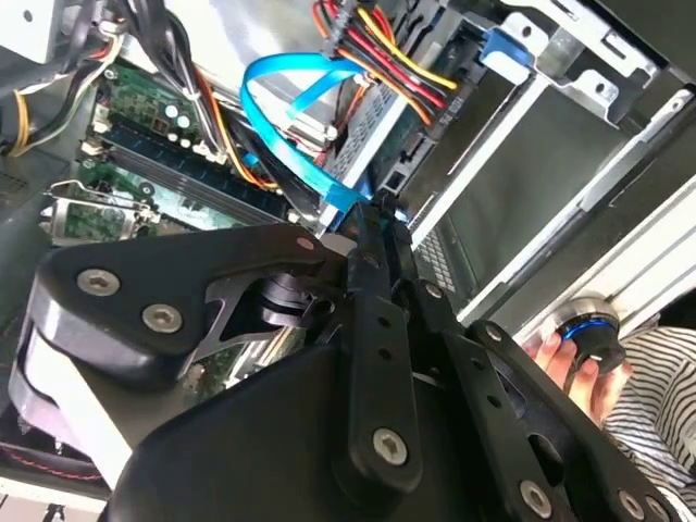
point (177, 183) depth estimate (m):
0.314
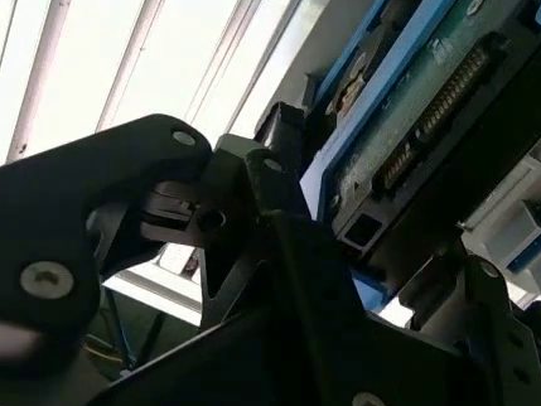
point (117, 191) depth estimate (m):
0.087
